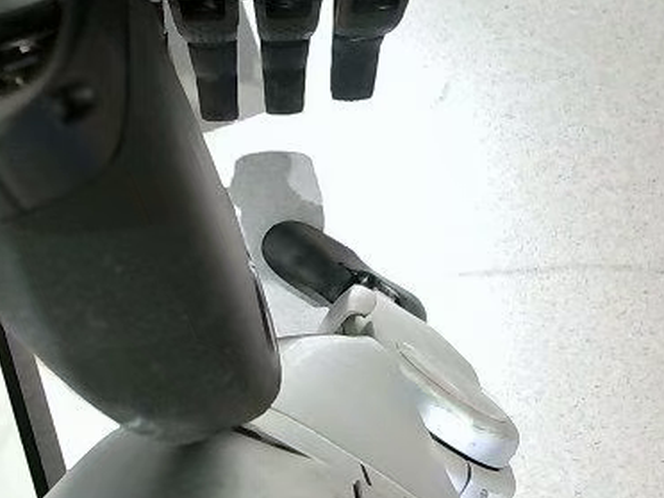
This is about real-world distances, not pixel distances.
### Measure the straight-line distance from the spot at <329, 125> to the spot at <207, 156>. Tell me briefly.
Somewhere around 59.2 cm.

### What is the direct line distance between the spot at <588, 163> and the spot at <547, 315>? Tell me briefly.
About 17.1 cm apart.

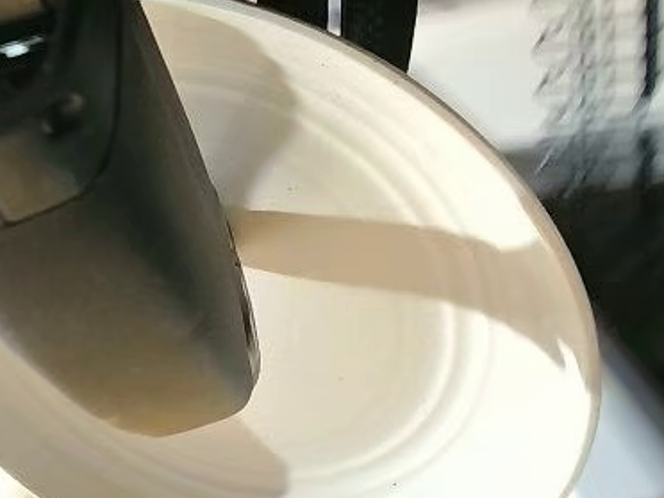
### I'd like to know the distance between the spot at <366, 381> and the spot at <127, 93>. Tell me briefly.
I get 12.6 cm.

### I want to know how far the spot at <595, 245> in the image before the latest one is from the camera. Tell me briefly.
It's about 64.4 cm away.

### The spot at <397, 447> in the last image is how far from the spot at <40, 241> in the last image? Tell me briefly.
Best guess: 14.0 cm.

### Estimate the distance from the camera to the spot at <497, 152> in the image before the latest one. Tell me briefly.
63.8 cm or so.

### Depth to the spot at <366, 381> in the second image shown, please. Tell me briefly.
It's roughly 16.6 cm from the lens.

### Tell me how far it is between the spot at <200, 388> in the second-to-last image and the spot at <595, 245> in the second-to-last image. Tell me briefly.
About 63.9 cm, straight-line.

